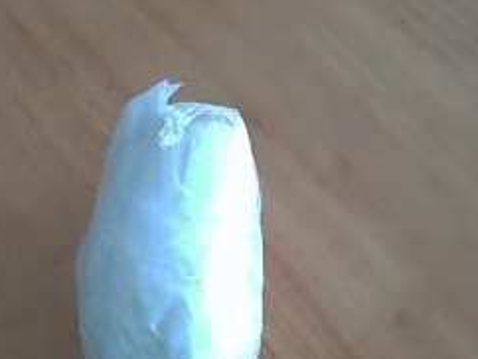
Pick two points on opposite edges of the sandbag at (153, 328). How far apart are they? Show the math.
Real span ≈ 4.1 cm
Edge pixels: (79, 328), (261, 328)
Apparent span = 261 − 79 = 182 px
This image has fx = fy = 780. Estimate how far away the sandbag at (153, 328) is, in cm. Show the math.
Depth = focal length × real span ÷ apparent span = 780 × 4.1 ÷ 182 = 17.6 cm
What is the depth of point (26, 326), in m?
0.221
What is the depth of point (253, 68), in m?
0.261
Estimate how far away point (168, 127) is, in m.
0.187
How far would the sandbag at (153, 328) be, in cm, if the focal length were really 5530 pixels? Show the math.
Depth = focal length × real span ÷ apparent span = 5530 × 4.1 ÷ 182 = 124.6 cm
